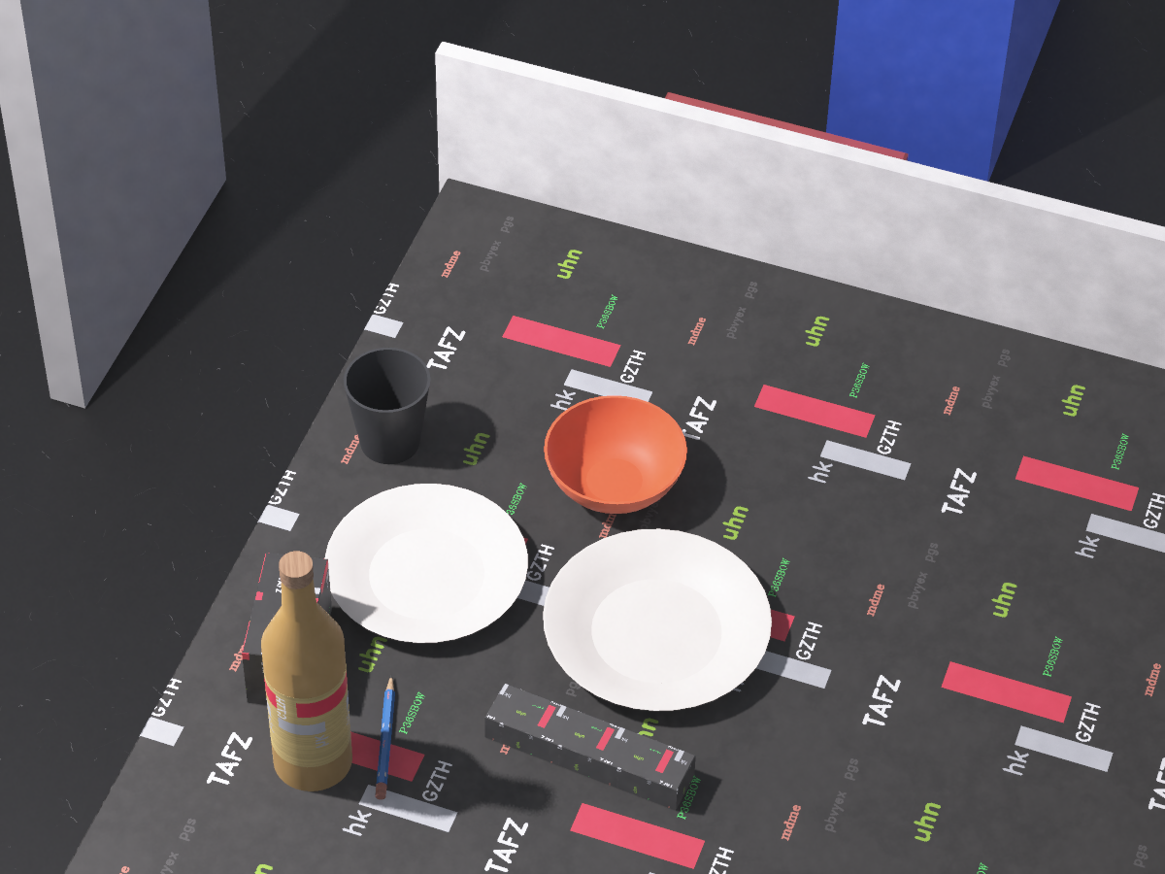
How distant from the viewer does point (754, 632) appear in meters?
3.16

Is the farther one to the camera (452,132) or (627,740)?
(452,132)

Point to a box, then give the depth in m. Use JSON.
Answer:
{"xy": [589, 746], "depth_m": 3.045}

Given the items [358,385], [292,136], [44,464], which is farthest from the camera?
[292,136]

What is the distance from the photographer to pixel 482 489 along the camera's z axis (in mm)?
3295

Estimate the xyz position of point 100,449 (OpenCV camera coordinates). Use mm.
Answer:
(-682, 17, 4516)

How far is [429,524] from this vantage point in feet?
10.69

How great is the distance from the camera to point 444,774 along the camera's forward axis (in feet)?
10.05

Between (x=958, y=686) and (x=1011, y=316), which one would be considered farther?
(x=1011, y=316)

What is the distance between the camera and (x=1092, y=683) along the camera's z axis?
3144mm

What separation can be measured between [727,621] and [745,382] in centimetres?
32.6

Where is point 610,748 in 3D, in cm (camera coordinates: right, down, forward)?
(2.6, 29.7, 304.4)

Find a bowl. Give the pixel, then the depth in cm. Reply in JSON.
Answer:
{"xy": [615, 453], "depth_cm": 332.3}

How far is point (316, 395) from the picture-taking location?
4587 mm

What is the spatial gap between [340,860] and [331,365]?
5.604 feet

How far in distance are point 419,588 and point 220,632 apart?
0.20 m

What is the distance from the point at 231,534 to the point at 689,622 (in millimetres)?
1373

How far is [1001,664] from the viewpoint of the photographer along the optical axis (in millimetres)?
3158

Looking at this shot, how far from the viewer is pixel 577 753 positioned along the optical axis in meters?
3.04
